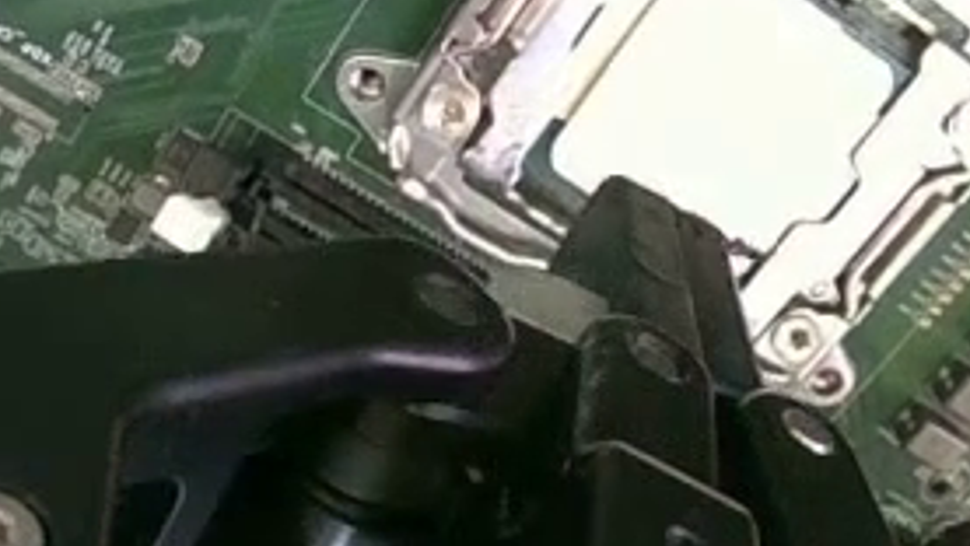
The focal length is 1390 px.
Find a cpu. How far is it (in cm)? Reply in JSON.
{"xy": [747, 78], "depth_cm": 21.3}
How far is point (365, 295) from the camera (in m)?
0.107
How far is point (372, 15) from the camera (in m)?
0.216
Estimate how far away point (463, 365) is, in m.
0.108
